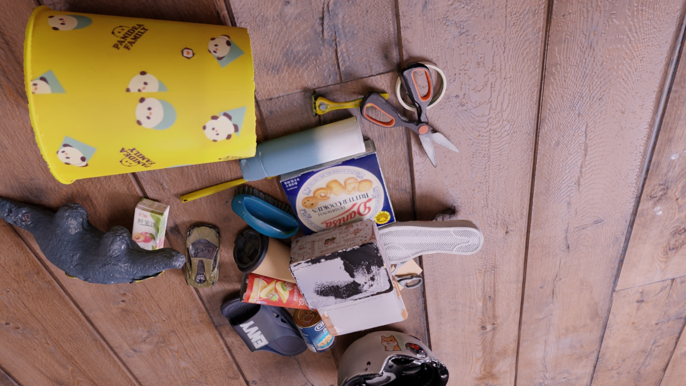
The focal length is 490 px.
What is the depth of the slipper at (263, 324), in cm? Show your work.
Edge pixels: (223, 315), (304, 340)
Physical span across the view: about 19.4 cm
Span in the image = sqrt((304 - 223)^2 + (340 - 315)^2) = 85 px
Distance = focal length * physical span / span in the image = 490 * 19.4 / 85 = 111.8 cm
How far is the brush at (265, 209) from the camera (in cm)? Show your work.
Edge pixels: (233, 197), (297, 231)
Physical span across the view: about 13.6 cm
Span in the image = sqrt((297 - 233)^2 + (231 - 197)^2) = 72 px
Distance = focal length * physical span / span in the image = 490 * 13.6 / 72 = 92.6 cm
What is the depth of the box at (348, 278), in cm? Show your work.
Edge pixels: (328, 229), (361, 330)
Physical span across the view: about 21.2 cm
Span in the image = sqrt((361 - 328)^2 + (330 - 229)^2) = 106 px
Distance = focal length * physical span / span in the image = 490 * 21.2 / 106 = 98.0 cm
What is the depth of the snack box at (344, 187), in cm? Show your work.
Edge pixels: (292, 210), (384, 180)
Physical span across the view: about 18.3 cm
Span in the image = sqrt((384 - 292)^2 + (210 - 180)^2) = 97 px
Distance = focal length * physical span / span in the image = 490 * 18.3 / 97 = 92.4 cm
